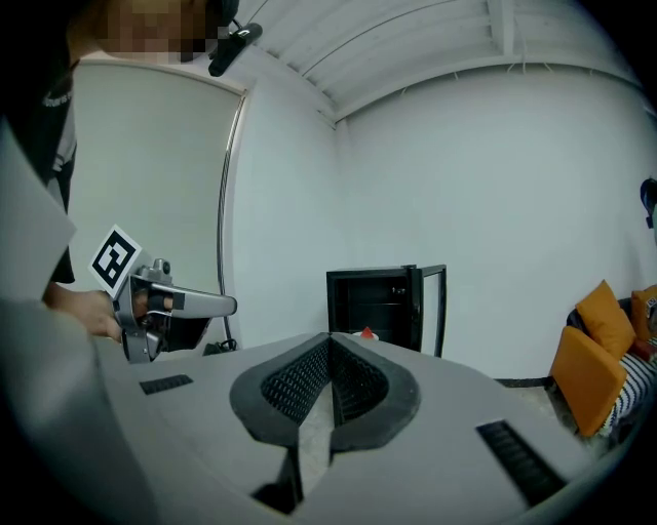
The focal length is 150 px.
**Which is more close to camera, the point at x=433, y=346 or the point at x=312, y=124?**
point at x=433, y=346

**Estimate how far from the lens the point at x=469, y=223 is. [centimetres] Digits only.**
80.9

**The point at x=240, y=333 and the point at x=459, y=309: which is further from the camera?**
point at x=459, y=309

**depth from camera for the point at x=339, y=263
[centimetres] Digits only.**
131.6

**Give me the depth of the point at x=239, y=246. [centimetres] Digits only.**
75.6

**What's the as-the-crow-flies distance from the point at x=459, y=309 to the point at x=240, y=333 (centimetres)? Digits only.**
133.8

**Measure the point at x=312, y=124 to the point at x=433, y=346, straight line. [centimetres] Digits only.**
209.5

